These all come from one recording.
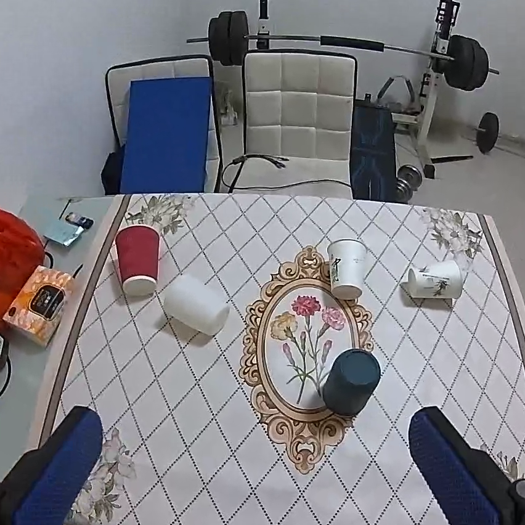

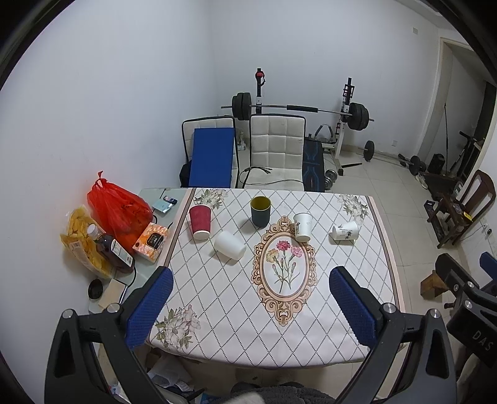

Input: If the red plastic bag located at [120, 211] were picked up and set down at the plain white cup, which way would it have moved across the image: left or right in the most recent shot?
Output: right
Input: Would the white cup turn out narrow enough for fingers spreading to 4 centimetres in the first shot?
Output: No
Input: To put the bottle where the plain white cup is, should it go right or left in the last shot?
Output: right
